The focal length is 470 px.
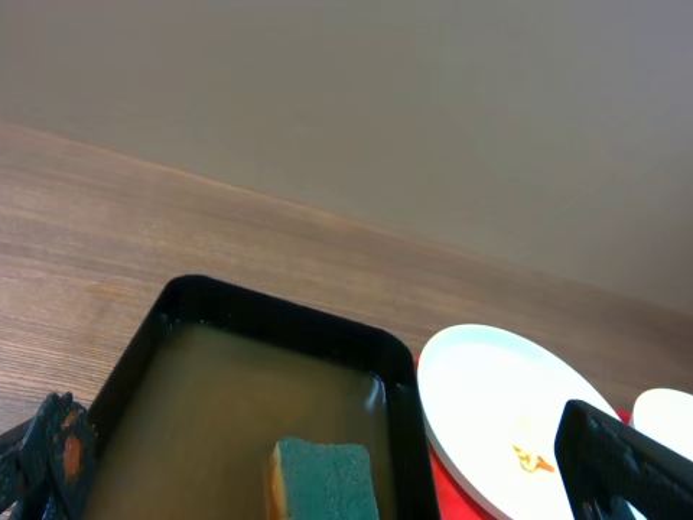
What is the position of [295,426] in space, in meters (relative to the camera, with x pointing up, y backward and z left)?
(-0.109, -0.304, 0.034)

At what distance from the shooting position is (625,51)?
566mm

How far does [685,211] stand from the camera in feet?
2.284

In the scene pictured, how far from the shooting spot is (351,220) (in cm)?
62.9

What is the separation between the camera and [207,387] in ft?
0.997

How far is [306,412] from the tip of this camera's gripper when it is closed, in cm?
23.4

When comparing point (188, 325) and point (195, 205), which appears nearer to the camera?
point (188, 325)

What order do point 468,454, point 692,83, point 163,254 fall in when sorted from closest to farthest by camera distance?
point 468,454
point 163,254
point 692,83

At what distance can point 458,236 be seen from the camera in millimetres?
673

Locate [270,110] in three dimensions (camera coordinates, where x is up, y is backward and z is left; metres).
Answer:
(0.177, -0.551, 0.090)

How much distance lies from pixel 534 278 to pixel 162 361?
549 mm

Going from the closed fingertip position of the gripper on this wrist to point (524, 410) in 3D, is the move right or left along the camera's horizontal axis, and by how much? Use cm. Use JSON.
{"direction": "right", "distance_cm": 15.0}

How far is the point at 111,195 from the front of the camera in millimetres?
466

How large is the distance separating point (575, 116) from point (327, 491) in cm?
55.3

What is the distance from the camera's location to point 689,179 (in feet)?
2.191

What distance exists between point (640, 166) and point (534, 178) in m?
0.147

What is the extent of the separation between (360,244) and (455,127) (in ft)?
0.620

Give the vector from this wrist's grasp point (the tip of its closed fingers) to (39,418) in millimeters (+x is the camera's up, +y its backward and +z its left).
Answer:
(6, 16, 48)

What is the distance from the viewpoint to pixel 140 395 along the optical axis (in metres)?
0.280

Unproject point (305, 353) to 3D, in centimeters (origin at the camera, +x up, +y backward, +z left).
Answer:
(-7.2, -36.1, 3.2)

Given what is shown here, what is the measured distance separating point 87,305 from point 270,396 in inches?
5.84

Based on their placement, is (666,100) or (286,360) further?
(666,100)

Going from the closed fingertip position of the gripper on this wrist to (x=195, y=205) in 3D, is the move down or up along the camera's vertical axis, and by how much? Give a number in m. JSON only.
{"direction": "up", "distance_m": 0.093}

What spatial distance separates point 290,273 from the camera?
463 mm

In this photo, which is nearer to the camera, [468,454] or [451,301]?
[468,454]

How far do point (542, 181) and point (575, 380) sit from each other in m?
0.316

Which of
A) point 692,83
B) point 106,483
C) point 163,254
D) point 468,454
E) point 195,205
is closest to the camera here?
point 106,483
